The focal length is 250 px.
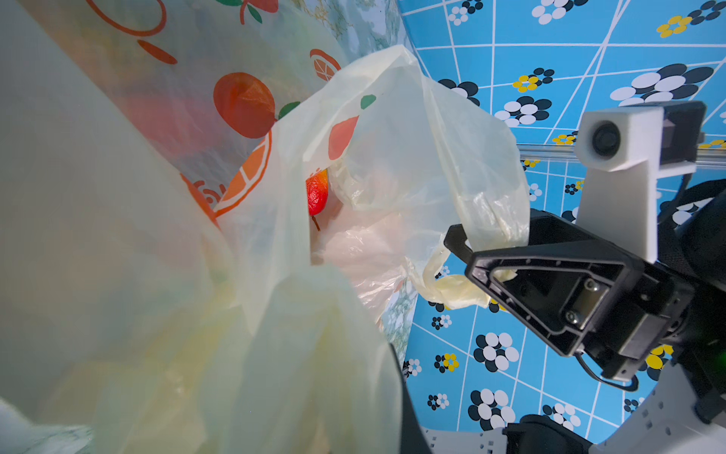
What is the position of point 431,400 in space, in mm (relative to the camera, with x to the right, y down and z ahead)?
(158, 535, 770)

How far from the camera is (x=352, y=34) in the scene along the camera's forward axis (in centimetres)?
37.1

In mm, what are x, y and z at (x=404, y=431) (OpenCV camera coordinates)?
(6, 50, 61)

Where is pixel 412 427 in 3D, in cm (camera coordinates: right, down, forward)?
(0.8, 5.0, 6.2)

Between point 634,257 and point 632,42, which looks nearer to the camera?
point 634,257

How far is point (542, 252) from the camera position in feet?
0.49

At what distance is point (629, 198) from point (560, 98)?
23.68 inches

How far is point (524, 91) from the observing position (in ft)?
2.06

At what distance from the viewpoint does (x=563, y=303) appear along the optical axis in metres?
0.16

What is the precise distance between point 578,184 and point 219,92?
2.988 feet

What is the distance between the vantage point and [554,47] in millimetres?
509

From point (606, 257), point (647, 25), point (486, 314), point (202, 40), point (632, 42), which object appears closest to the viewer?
point (606, 257)

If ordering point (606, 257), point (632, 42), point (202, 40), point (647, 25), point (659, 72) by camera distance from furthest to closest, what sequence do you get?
point (659, 72) → point (632, 42) → point (647, 25) → point (202, 40) → point (606, 257)

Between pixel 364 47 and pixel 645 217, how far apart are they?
0.39 metres

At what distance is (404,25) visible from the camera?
503mm

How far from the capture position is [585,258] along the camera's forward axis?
5.73 inches

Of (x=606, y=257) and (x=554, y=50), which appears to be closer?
(x=606, y=257)

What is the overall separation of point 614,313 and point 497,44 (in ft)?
1.82

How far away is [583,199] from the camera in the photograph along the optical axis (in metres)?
0.18

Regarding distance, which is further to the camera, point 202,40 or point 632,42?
point 632,42

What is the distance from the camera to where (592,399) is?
62.4 cm

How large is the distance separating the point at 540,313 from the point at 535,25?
53.5cm

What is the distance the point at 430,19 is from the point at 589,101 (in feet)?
1.37
